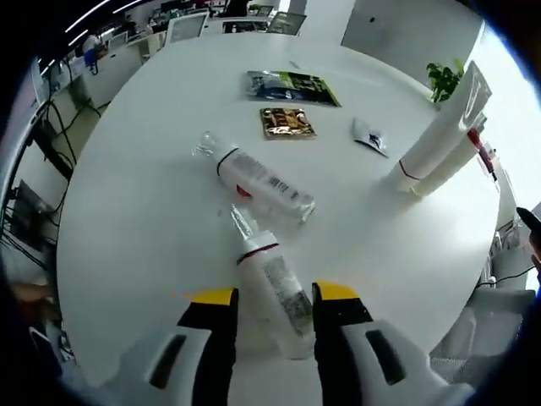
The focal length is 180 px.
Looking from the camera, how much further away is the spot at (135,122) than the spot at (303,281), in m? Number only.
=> 0.063
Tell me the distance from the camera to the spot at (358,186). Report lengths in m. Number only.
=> 0.181
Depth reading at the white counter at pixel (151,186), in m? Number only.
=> 0.152
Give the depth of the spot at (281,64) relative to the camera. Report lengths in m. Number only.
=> 0.324
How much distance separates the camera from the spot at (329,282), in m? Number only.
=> 0.133
